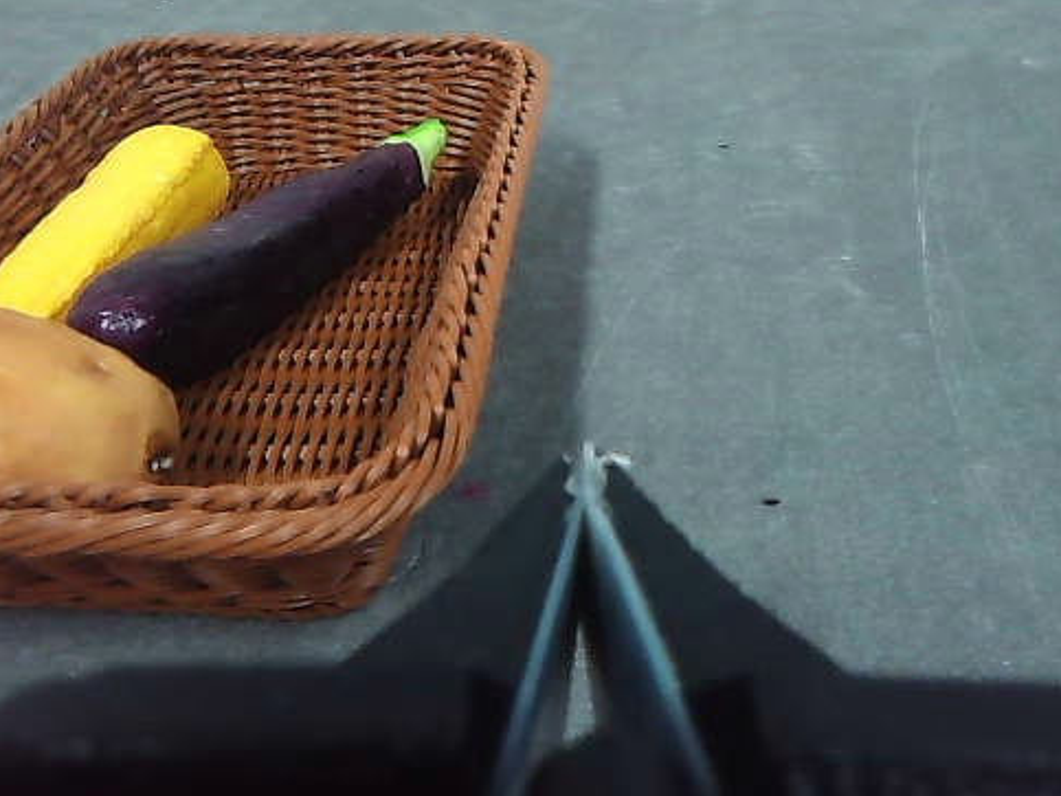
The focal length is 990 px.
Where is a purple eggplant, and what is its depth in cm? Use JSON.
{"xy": [185, 304], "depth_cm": 29.4}
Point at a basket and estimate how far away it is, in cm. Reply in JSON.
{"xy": [337, 425], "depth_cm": 30.6}
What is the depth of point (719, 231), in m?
0.423
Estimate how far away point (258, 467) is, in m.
0.292
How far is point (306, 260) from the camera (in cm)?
33.6
